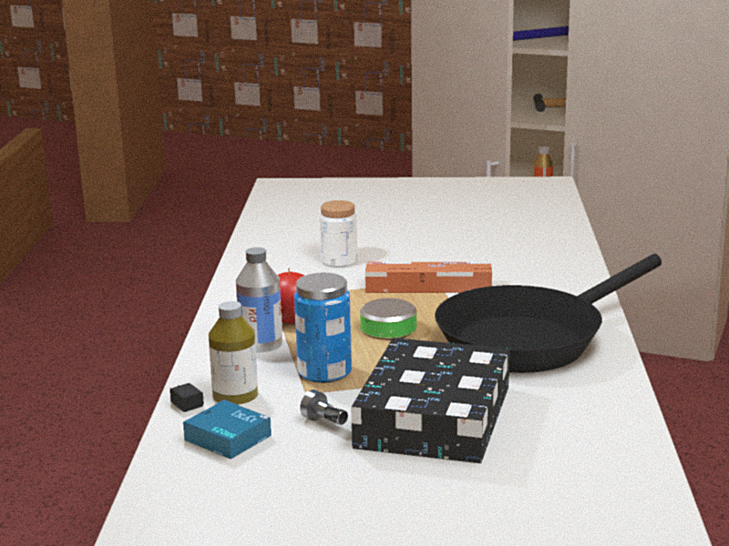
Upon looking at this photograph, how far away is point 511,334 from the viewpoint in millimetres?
1813

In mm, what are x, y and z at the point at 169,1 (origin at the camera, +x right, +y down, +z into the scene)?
(-866, -1205, 5454)

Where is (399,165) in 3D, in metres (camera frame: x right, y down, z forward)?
(0.145, -0.446, 5.089)

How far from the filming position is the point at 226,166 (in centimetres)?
511.7

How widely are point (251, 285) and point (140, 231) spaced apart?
8.885ft

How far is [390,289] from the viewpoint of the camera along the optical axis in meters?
1.982

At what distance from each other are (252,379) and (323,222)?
0.502 meters

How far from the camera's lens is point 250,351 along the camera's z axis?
161.6 cm

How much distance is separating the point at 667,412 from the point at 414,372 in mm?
1615

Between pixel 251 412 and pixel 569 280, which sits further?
pixel 569 280

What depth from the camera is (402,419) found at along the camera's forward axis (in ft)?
4.855

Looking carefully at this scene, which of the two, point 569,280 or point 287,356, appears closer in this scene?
point 287,356

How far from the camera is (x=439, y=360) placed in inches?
63.24

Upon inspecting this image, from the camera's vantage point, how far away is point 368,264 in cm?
200.4

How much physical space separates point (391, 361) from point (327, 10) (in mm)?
3784

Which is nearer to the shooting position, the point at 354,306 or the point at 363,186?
the point at 354,306

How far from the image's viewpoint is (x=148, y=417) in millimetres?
3058
